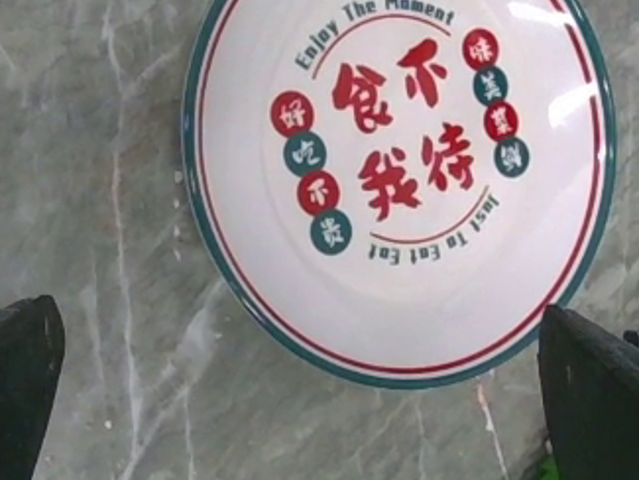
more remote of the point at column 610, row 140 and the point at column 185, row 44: The point at column 610, row 140
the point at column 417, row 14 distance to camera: 36 cm
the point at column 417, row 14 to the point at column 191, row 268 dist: 14 cm
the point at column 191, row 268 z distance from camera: 33 cm
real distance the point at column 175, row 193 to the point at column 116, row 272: 4 cm
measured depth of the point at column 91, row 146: 31 cm
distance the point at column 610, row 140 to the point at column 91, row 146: 23 cm
